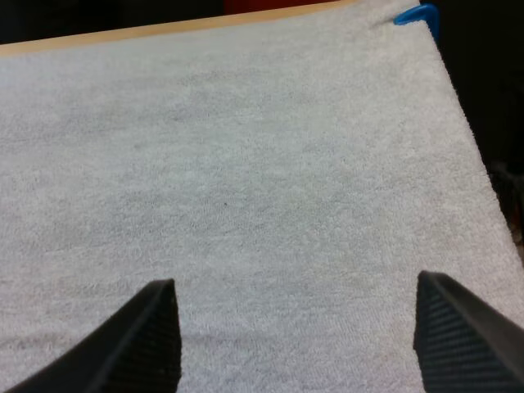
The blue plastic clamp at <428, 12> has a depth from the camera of 61.6 centimetres.
